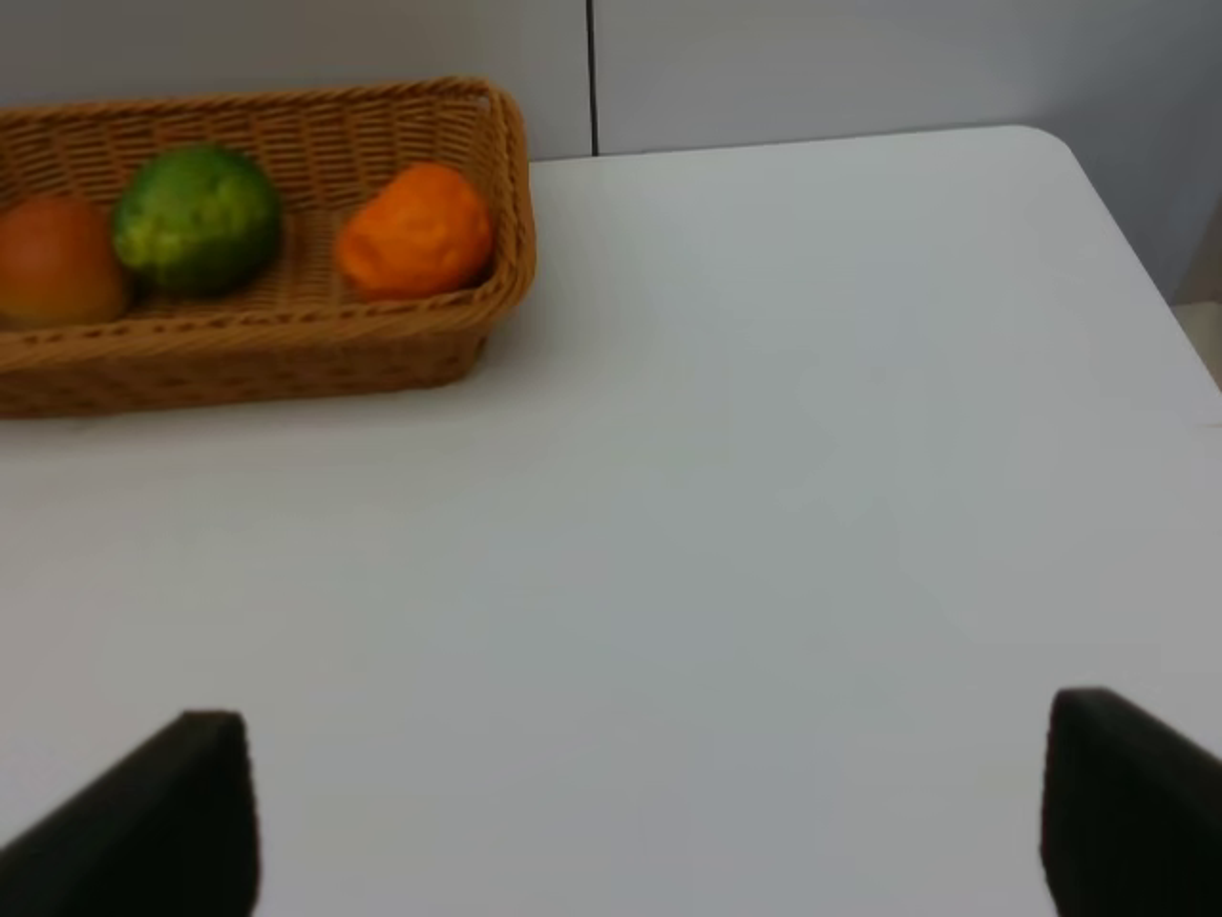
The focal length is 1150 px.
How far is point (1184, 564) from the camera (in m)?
0.472
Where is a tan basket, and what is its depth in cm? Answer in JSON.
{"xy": [294, 335], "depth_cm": 48.5}
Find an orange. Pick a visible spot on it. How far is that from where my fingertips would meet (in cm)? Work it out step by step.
Where the fingertips would meet: at (651, 762), depth: about 12.0 cm
Orange: at (417, 243), depth: about 51.4 cm
Forward = object depth - fingertip depth = 51.4 - 12.0 = 39.4 cm
Right of the fingertips: about -8.9 cm
Down from the fingertips: about -13.0 cm
Distance = sqrt(forward^2 + right^2 + down^2) = sqrt(39.4^2 + (-8.9)^2 + (-13.0)^2) = 42.4 cm
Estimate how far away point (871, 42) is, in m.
0.666
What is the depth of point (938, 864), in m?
0.387
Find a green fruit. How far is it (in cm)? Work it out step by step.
Pixel: (197, 228)
Edges: (197, 146), (197, 295)
Size in pixels = 295 - 146 = 149 px
Real size: about 7.2 cm
Depth = focal length * real size / size in pixels = 1150 * 7.2 / 149 = 55.6 cm
